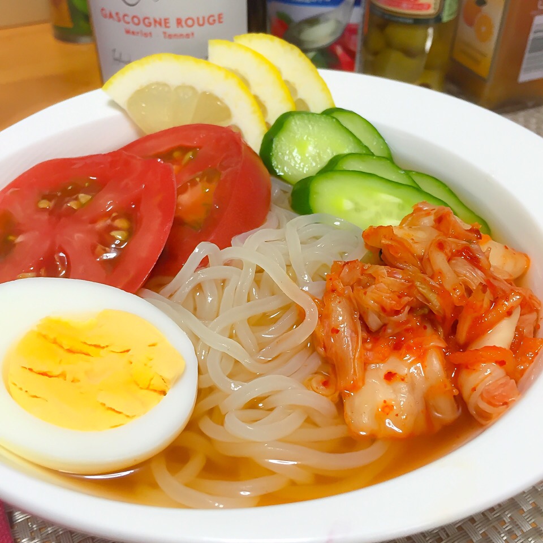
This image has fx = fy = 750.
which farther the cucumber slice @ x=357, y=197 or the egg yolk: The cucumber slice
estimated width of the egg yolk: 28 mm
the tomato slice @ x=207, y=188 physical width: 46 mm
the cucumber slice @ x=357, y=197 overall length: 48 mm
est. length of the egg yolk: 44 mm
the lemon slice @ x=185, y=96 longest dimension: 52 mm
